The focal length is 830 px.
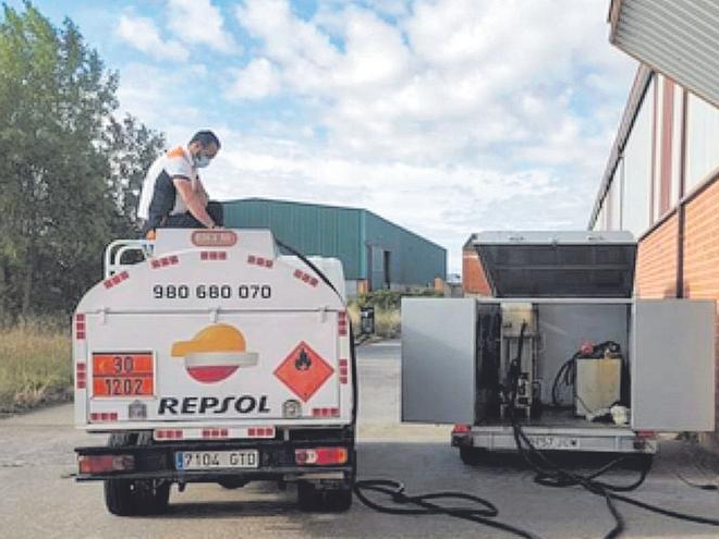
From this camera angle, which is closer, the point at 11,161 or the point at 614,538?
the point at 614,538

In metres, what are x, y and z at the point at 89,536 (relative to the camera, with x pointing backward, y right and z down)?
(-5.65, -1.86, 1.84)

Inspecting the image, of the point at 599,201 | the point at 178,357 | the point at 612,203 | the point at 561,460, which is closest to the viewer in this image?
the point at 178,357

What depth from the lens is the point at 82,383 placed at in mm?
5339

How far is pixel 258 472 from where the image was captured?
5422 millimetres

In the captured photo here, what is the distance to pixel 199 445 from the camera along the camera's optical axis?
5.42 meters

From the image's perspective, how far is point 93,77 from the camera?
3025 centimetres

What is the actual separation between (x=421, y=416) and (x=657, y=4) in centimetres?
403

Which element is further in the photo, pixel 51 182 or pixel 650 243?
pixel 51 182

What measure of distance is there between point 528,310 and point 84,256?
22.0 m

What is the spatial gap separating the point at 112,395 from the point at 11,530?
138cm

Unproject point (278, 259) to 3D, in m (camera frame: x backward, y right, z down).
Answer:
(-5.58, -0.55, -0.07)

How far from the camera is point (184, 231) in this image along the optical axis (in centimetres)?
570

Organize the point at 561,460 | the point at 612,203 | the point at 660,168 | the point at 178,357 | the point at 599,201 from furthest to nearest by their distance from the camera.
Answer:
the point at 599,201 > the point at 612,203 > the point at 660,168 > the point at 561,460 > the point at 178,357

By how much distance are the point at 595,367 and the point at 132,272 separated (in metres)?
5.17

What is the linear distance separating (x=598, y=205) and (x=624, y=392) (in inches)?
1033

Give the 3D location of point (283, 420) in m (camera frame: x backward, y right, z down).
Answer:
(-5.48, -0.50, 1.01)

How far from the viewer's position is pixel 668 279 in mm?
11967

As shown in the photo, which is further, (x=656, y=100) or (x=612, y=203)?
(x=612, y=203)

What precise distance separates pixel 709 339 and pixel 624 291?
2867mm

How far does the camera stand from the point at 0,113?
26.2m

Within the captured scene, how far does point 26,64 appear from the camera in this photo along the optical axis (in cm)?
2731

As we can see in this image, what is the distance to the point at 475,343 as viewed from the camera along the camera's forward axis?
7.64 m
